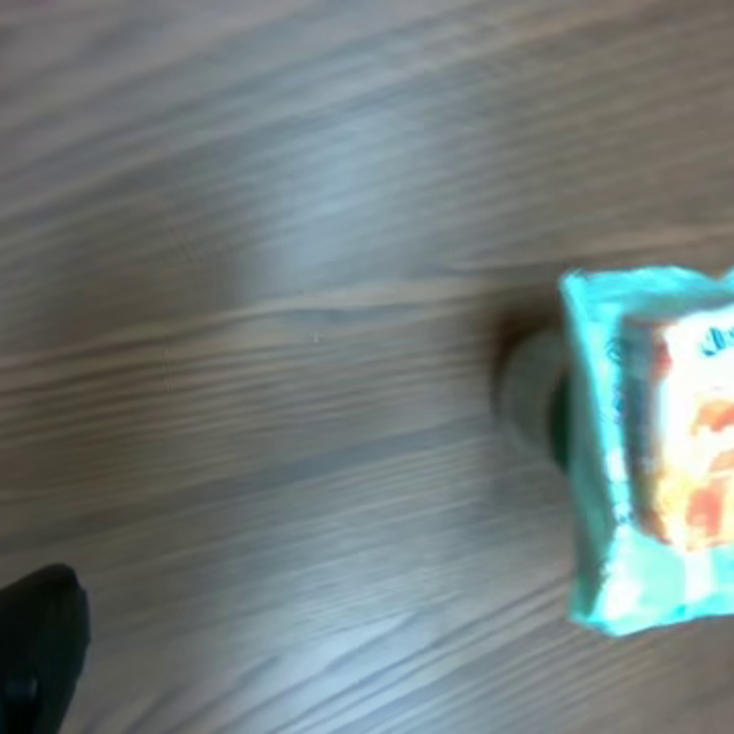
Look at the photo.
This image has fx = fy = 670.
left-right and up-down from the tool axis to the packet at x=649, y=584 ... 7.7 cm right, 9.4 cm down
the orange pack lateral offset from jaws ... 9.1 cm right
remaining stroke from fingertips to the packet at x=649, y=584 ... 10.0 cm
